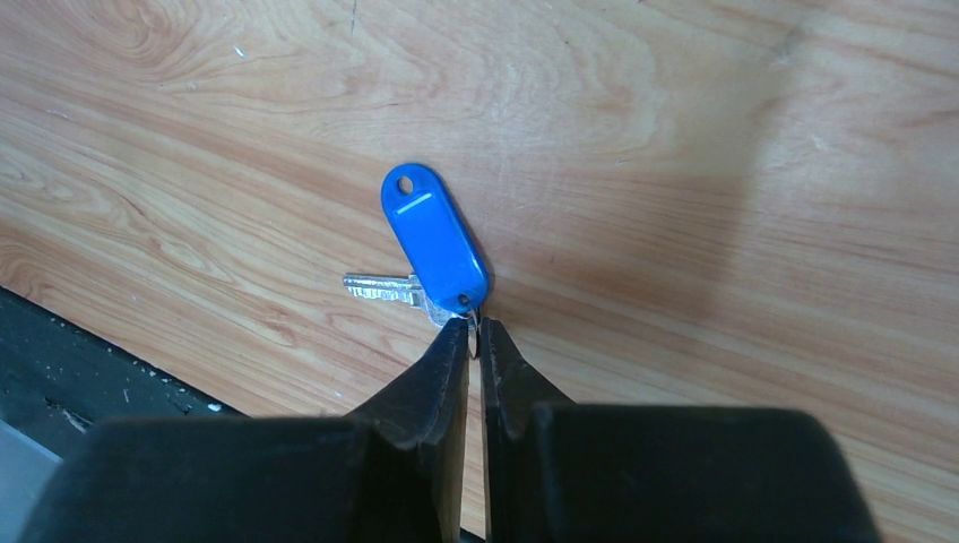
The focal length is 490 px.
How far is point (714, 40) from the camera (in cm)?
10.5
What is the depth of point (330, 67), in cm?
14.4
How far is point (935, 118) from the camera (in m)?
0.096
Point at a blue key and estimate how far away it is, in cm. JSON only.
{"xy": [424, 220], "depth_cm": 14.3}
